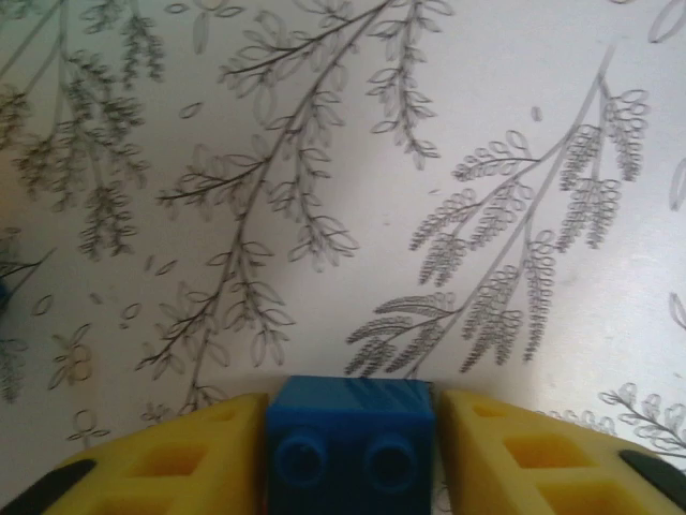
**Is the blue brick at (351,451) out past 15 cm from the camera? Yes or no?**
no

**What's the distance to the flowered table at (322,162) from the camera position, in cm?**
Looks like 9.5 cm.

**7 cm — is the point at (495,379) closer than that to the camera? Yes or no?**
no

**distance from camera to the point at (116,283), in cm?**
The camera is 10.1 cm from the point at (116,283).

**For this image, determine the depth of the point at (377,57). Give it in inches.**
That's 3.6 in.

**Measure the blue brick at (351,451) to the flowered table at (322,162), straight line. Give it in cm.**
roughly 6.0 cm

